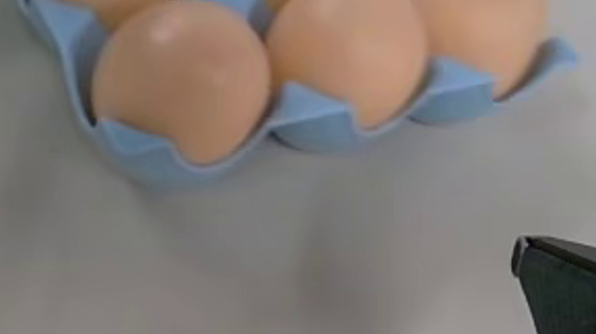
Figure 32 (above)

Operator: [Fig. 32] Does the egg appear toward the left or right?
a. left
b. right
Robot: a
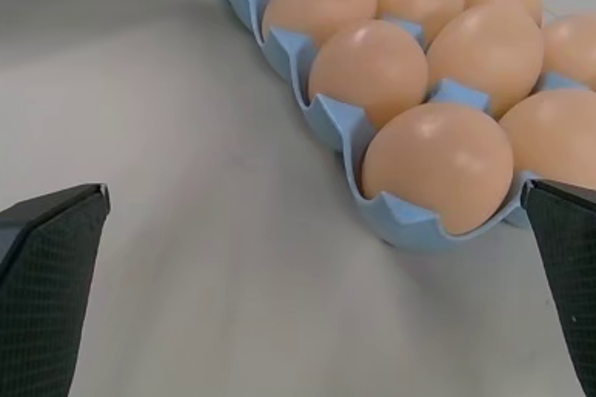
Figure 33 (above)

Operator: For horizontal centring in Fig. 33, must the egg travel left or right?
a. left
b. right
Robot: a
